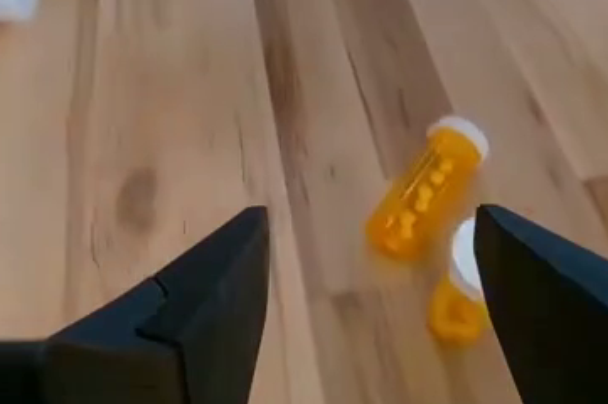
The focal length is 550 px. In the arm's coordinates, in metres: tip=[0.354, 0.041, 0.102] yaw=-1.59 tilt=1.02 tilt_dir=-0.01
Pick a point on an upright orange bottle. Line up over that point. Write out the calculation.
Upright orange bottle: at (457, 315)
Spot straight below the gripper: (360, 375)
Error right in the image ≈ 0.037 m
Error up in the image ≈ 0.020 m
Image right, in the arm's axes = (cos(yaw), sin(yaw)) = (cos(-1.59), sin(-1.59)) = (-0.019, -1.000)
Image up, in the arm's axes = (-sin(yaw), cos(yaw)) = (1.000, -0.019)
Move = error right × image right + error up × image up = 0.037 × (-0.019, -1.000) + 0.020 × (1.000, -0.019) = (0.019, -0.037) m
Target = tip + move = (0.354, 0.041) + (0.019, -0.037) = (0.373, 0.004) m
Length of the move = √(0.019² + (-0.037)²) = 0.042 m
Lined up already (within 0.02 m)? 0.042 ≥ 0.02, so no
